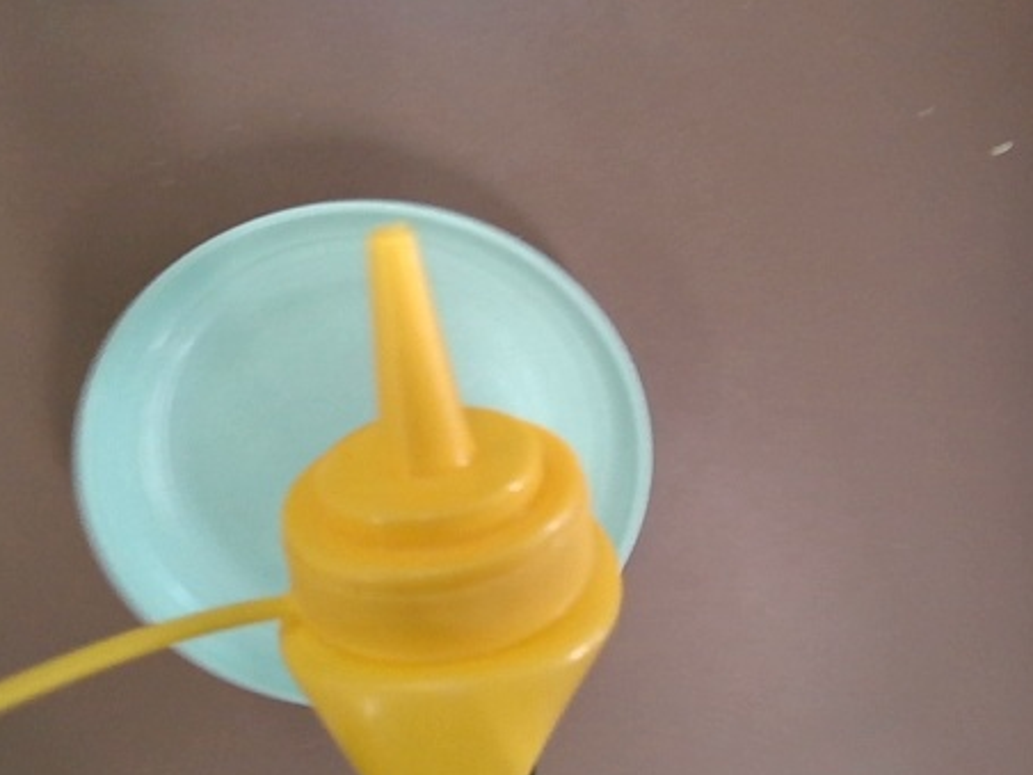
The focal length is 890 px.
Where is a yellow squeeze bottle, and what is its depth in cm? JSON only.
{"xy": [458, 584], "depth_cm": 9.7}
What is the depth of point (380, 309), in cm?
29.7
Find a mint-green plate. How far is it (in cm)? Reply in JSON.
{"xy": [234, 373], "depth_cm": 31.0}
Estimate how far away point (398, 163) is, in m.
0.30
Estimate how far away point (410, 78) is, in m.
0.29
